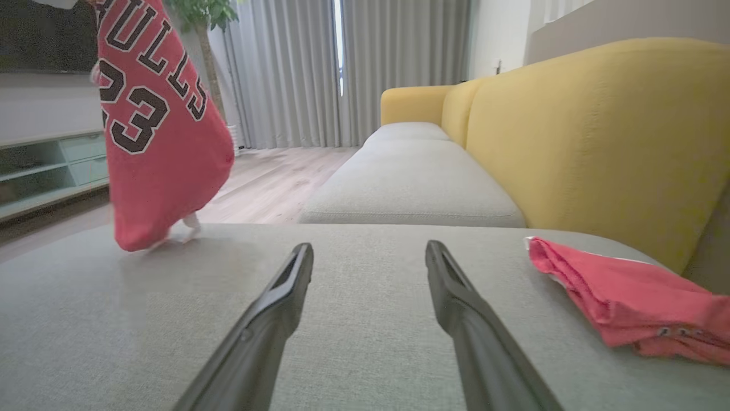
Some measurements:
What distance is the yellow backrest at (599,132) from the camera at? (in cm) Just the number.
49
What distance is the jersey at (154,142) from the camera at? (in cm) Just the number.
35
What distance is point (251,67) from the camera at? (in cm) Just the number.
357
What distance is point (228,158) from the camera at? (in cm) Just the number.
42
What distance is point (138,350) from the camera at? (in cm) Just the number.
25
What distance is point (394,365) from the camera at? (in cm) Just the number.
23
